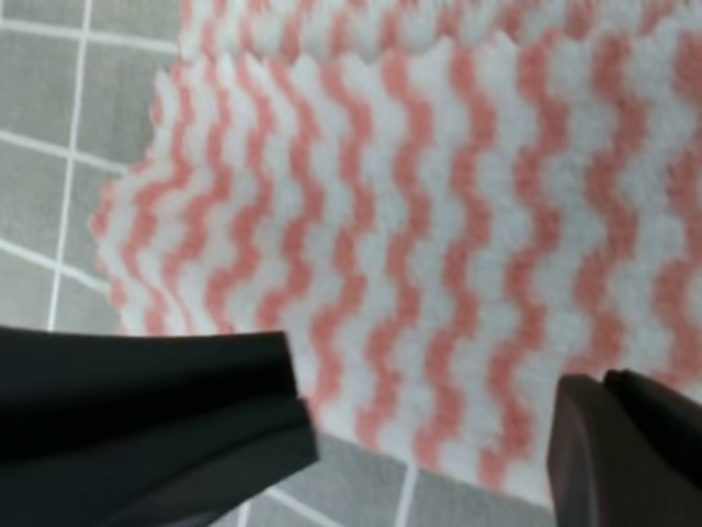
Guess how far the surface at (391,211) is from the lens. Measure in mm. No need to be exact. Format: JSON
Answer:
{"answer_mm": 167}
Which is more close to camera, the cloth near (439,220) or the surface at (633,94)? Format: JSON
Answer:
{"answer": "surface at (633,94)"}
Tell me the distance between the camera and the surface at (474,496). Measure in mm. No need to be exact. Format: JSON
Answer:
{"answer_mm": 161}
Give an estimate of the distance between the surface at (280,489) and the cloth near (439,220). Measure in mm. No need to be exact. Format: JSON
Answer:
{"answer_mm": 89}
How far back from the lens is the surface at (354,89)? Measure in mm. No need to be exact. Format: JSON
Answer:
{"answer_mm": 170}
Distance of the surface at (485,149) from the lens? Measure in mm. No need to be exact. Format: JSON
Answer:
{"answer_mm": 155}
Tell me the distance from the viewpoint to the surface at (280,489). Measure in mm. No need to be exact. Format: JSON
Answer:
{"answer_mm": 191}
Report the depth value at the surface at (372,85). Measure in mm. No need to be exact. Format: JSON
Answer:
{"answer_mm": 168}
